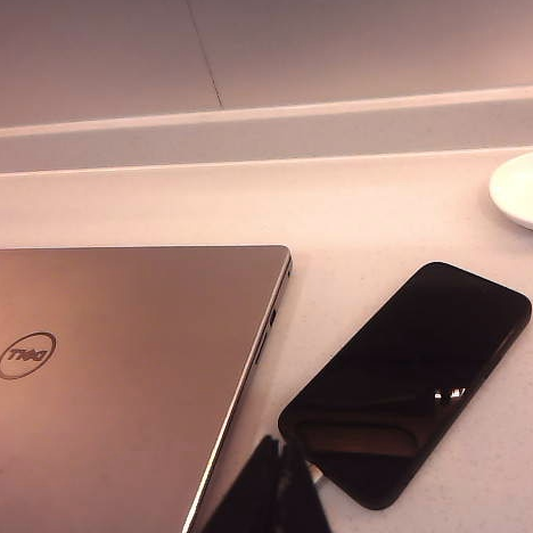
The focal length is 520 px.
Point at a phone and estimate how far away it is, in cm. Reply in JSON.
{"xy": [371, 416], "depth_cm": 29.1}
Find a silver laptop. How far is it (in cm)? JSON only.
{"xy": [111, 357], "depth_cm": 34.2}
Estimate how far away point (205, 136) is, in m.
0.545
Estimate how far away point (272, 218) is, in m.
0.470
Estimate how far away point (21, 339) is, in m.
0.371
